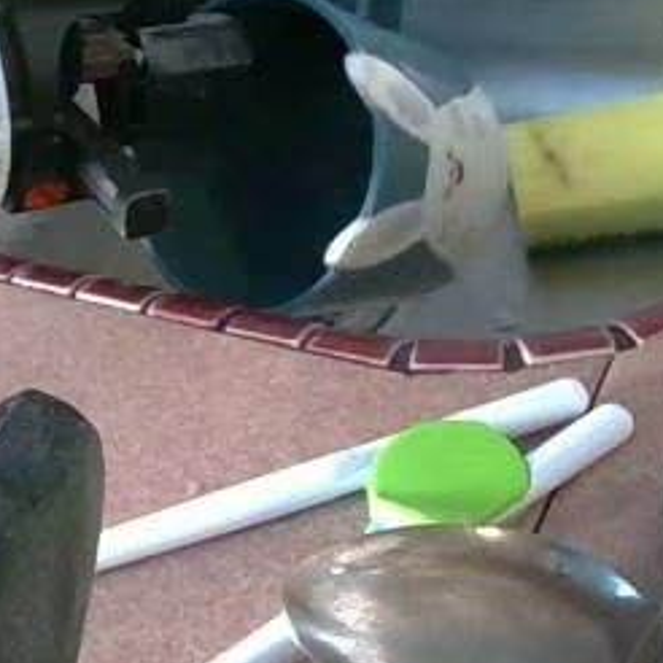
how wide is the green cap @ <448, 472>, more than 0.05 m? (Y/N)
N
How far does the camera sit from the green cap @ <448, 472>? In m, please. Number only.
0.177
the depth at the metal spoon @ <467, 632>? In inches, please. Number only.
6.1
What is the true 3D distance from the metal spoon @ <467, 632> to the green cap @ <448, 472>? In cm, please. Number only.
3.1
